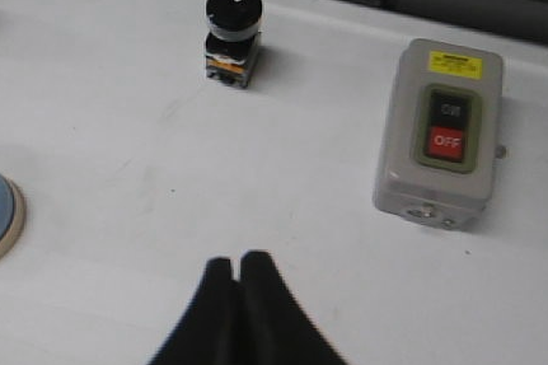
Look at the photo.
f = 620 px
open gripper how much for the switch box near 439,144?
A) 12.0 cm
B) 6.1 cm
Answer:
B)
